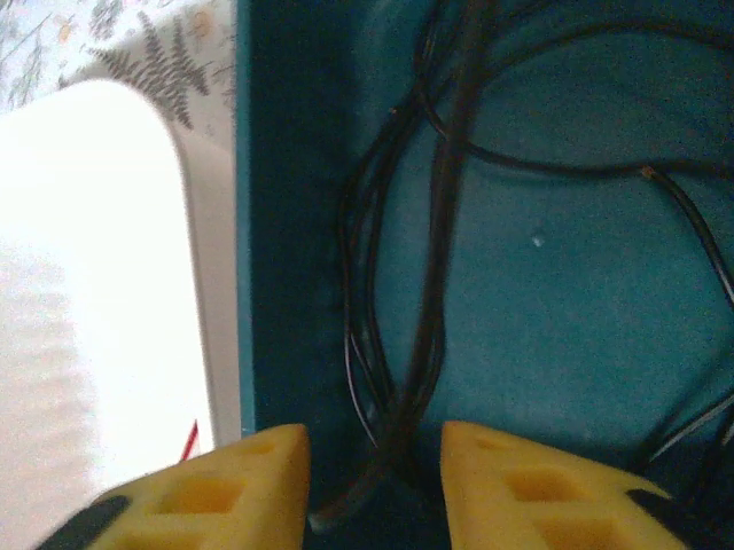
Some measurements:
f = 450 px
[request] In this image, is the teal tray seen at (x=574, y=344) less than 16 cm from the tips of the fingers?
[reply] yep
